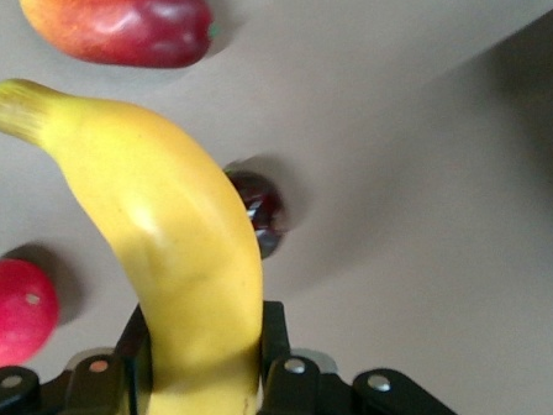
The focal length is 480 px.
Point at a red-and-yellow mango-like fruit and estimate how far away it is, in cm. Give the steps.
Position in the image: (117, 10)
Opposite edges: (20, 2), (213, 17)
Apparent span = √((213 - 20)² + (17 - 2)²) = 194 px
Actual span ≈ 11.7 cm
Depth = focal length · actual span / apparent span = 480 · 11.7 / 194 = 28.9 cm
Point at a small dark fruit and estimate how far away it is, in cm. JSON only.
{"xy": [259, 208], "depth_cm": 30.5}
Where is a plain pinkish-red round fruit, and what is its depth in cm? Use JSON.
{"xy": [0, 311], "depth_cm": 32.8}
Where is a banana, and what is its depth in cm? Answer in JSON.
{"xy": [161, 231], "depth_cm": 12.1}
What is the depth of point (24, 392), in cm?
10.6
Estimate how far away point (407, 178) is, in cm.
33.8
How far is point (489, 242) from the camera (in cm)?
34.5
